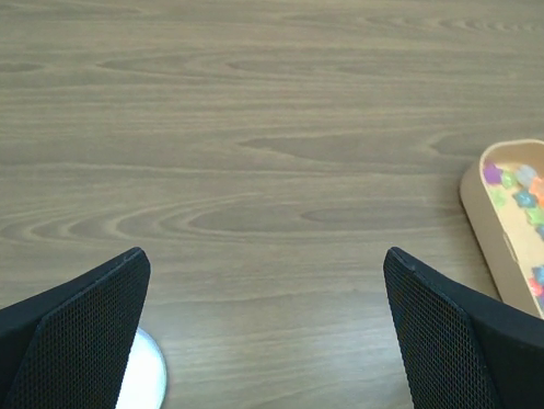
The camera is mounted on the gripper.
Q: What's the distance between the surface at (241, 260) and the surface at (112, 166)? Answer in a sentence.
A: distance from the surface at (241, 260) to the surface at (112, 166) is roughly 5.4 in
Q: Depth check: is the surface at (112, 166) in front of the surface at (200, 64) from the camera's point of view? True or false?
A: True.
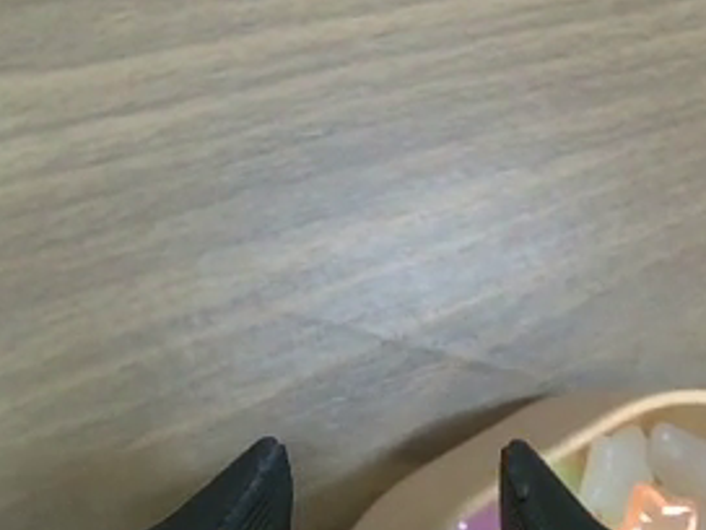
Q: What's the distance between the surface at (442, 476) and the surface at (683, 479)? Answer in a sentence.
A: distance from the surface at (442, 476) to the surface at (683, 479) is roughly 2.4 in
Q: Depth check: is the surface at (577, 523) in front of the surface at (172, 50) from the camera's point of view? True or false?
A: True.
